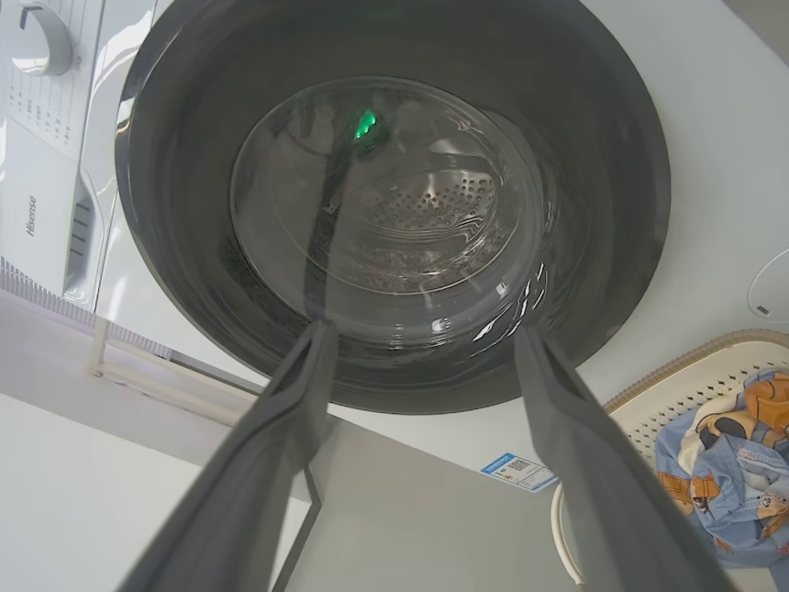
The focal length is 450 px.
the knob @ (37, 42) physical width: 48 mm
range to the basket @ (705, 374): 432 mm
